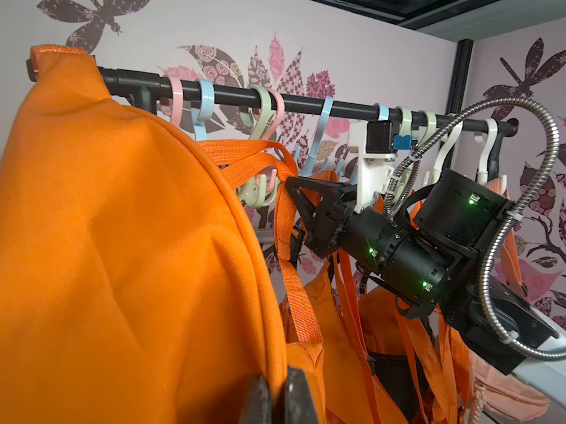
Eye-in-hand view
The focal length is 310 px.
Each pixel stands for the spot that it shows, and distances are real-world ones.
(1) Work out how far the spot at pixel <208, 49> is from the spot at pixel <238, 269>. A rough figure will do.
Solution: It comes to 26 inches.
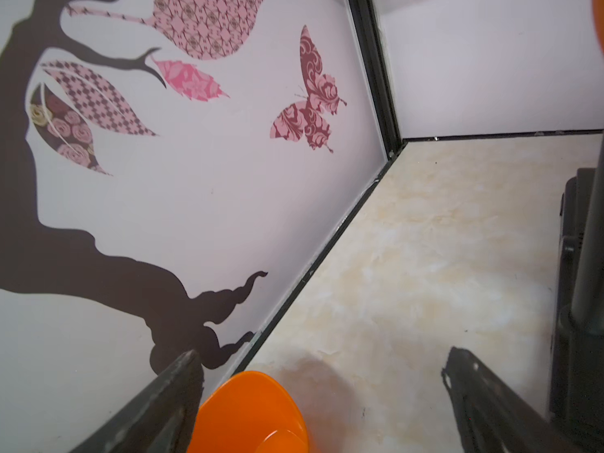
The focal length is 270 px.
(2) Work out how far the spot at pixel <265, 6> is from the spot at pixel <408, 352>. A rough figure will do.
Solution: It comes to 18 inches.
